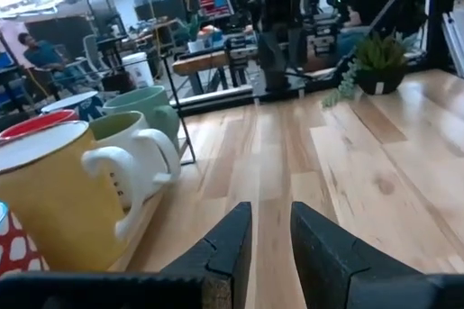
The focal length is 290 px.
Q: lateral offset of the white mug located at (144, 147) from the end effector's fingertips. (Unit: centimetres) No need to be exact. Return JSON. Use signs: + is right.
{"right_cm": -12}

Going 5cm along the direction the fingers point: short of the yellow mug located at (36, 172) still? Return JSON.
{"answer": true}

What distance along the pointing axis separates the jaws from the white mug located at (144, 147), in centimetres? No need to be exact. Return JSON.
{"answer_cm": 21}

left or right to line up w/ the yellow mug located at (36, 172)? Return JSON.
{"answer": "left"}

